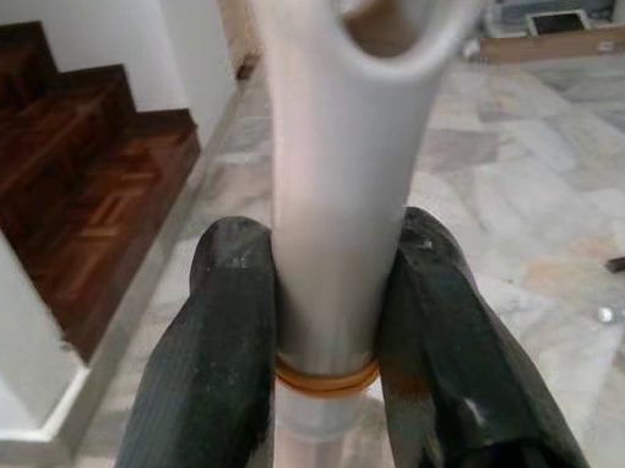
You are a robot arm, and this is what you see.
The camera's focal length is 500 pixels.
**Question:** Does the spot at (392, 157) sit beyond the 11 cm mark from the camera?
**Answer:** no

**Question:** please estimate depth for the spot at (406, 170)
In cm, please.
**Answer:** 6.9 cm

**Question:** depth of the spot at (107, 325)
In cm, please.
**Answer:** 102.7 cm

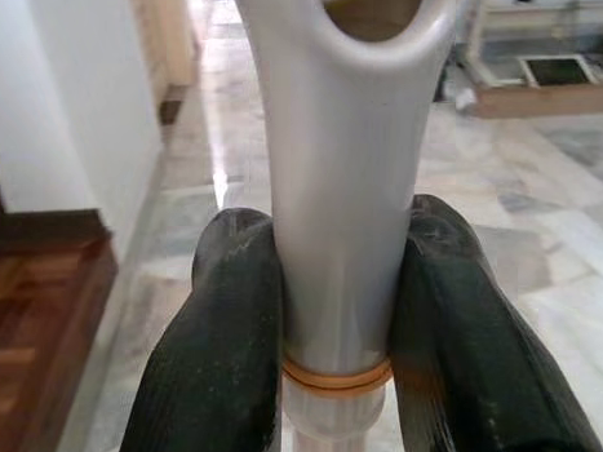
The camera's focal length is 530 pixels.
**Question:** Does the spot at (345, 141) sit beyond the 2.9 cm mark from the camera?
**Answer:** yes

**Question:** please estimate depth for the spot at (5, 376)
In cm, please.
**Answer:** 79.3 cm

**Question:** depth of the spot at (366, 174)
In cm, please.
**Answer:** 6.7 cm

